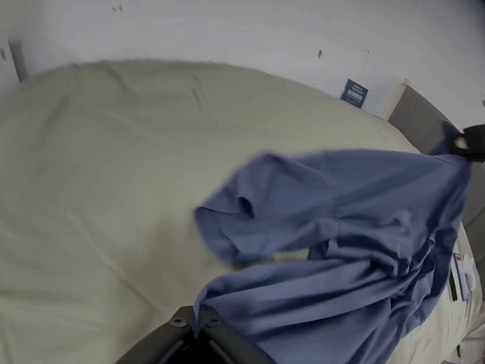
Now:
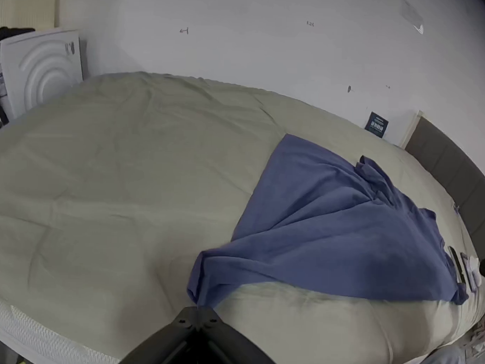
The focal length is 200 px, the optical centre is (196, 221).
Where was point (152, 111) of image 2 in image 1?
[46, 129]
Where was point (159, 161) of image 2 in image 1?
[23, 219]
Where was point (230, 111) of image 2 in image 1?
[140, 106]
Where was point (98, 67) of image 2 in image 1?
[34, 65]
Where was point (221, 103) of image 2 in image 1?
[136, 94]
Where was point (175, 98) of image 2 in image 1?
[83, 100]
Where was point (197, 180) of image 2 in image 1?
[50, 247]
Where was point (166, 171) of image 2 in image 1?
[25, 236]
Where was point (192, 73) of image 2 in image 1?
[130, 54]
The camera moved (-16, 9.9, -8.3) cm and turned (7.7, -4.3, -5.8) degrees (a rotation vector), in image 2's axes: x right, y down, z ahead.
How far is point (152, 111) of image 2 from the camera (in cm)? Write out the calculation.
In image 1: (46, 129)
Lens distortion: too large to triangulate
Depth by eye ≈ 44.2 cm
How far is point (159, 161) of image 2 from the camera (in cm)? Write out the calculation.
In image 1: (23, 219)
Lens distortion: too large to triangulate
Depth by eye ≈ 30.5 cm
